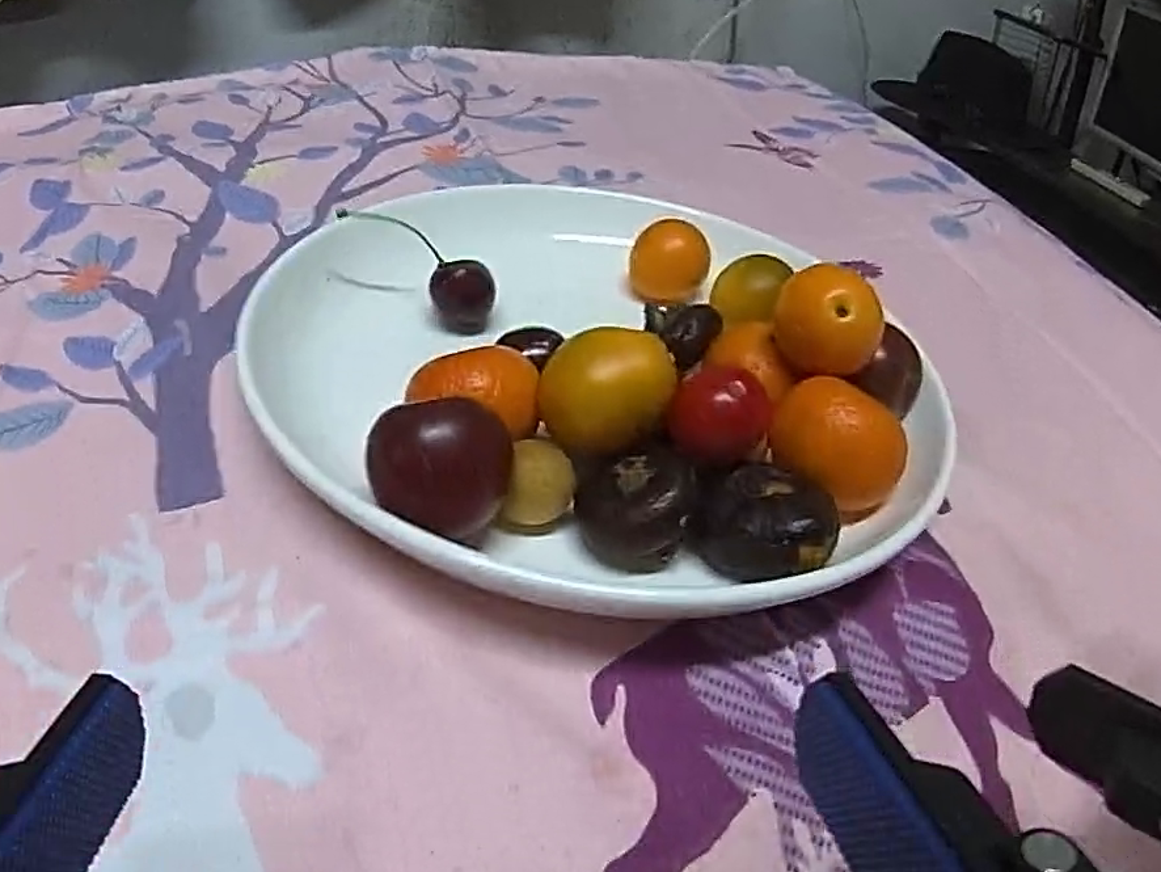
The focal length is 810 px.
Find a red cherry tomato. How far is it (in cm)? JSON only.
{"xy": [722, 411], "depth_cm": 21.7}
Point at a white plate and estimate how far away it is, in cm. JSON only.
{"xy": [336, 328], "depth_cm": 30.6}
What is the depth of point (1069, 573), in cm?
23.1
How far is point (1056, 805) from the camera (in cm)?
16.6
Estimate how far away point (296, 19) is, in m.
0.963
